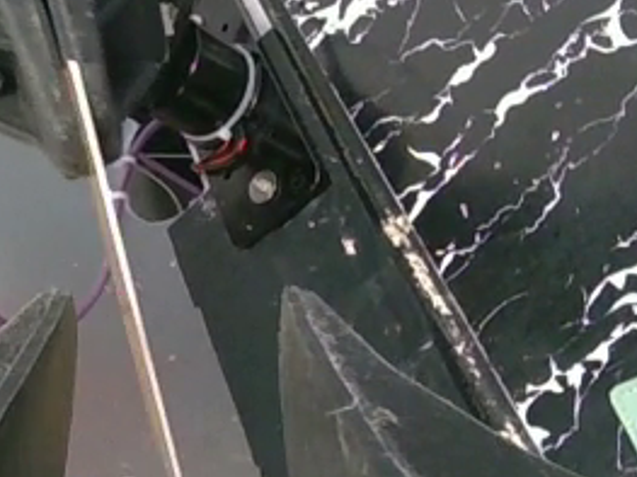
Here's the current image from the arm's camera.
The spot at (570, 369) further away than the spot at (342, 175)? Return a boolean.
false
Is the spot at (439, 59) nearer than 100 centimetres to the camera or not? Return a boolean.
true
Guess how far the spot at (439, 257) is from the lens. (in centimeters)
47.4 centimetres
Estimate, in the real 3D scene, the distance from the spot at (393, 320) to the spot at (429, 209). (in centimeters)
5.8 centimetres
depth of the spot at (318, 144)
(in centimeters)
54.2 centimetres
